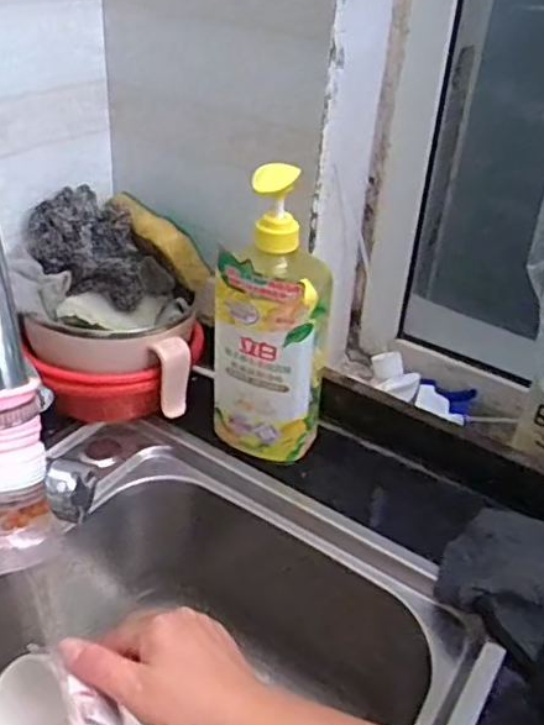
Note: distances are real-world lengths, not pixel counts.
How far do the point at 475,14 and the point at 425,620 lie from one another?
102.0cm

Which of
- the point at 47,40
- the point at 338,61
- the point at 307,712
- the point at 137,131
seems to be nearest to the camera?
the point at 307,712

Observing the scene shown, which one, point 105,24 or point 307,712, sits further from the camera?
point 105,24

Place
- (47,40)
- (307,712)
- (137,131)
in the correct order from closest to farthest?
(307,712) → (47,40) → (137,131)

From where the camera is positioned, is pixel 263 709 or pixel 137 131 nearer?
pixel 263 709

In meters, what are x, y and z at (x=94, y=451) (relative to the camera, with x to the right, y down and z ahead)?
(-0.162, 0.080, 0.656)

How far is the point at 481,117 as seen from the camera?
4.059 feet

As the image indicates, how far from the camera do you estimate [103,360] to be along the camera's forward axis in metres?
0.634

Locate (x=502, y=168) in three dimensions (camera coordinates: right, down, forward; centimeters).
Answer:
(42.8, -36.2, 126.6)

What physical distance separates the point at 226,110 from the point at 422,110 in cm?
18.1

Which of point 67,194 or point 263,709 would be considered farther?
point 67,194

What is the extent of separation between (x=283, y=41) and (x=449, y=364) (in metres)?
0.371

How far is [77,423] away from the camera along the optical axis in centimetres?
67.1

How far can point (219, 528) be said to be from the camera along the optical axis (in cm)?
64.3

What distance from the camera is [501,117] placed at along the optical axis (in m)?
1.192

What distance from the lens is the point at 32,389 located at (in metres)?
0.287

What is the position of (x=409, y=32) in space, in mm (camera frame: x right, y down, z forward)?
(122, -294, 601)

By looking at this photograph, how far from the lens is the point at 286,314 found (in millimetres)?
562

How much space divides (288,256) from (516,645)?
33.5 centimetres

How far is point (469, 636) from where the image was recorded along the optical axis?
528 millimetres

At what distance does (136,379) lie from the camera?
64.2 centimetres

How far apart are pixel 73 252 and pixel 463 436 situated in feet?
1.306

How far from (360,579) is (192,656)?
0.576 feet
